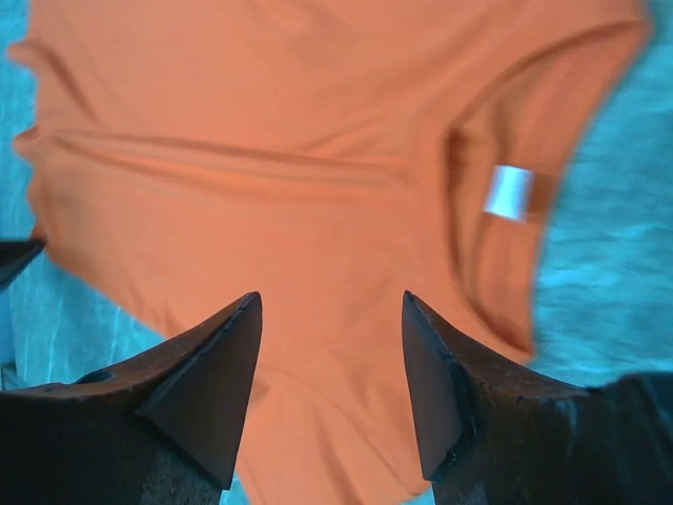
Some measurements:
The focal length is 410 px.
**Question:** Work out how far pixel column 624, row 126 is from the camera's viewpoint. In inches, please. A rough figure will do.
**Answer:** 8 inches

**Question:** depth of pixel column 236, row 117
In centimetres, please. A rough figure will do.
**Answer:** 33 centimetres

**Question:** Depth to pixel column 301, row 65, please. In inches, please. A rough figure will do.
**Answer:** 11 inches

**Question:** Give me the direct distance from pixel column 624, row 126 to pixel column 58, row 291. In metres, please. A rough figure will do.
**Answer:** 0.65 metres

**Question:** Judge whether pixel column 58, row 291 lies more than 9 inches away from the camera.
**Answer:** yes

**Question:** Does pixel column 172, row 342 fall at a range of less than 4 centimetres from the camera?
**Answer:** no

